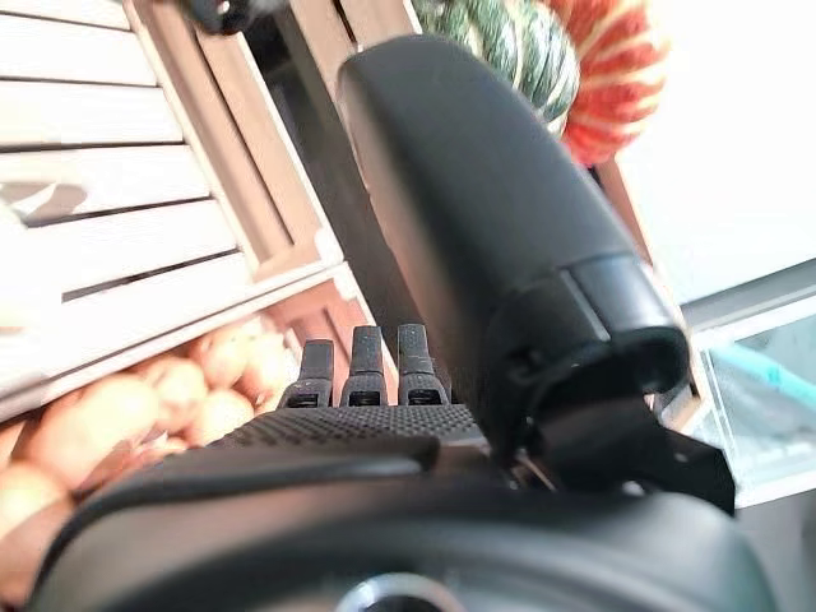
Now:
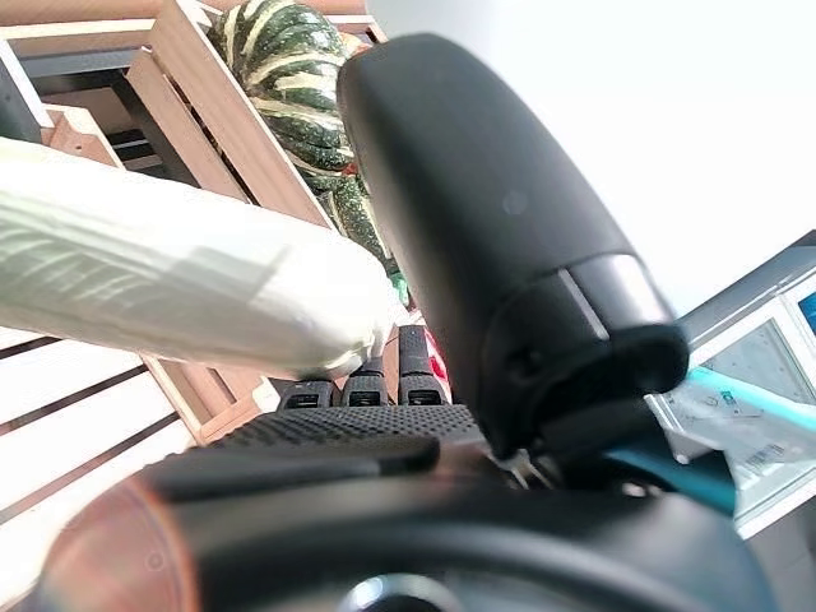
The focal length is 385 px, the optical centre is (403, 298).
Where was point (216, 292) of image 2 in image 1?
out of view
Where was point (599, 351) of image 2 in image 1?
on the gripper
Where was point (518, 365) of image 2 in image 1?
on the gripper
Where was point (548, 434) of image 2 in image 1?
on the gripper
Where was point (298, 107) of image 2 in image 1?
out of view
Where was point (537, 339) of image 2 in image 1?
on the gripper
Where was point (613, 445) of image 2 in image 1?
on the gripper
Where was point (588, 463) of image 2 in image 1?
on the gripper
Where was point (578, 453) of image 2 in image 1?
on the gripper
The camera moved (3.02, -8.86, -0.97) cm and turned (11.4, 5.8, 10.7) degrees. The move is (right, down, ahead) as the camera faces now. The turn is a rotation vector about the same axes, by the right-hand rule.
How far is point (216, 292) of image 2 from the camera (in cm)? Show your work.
Same point in image 1: out of view, so can't triangulate
Depth by eye ≈ 13.2 cm
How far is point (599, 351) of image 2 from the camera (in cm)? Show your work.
Same point in image 1: it moves with the camera, so can't triangulate
Depth by eye ≈ 5.4 cm
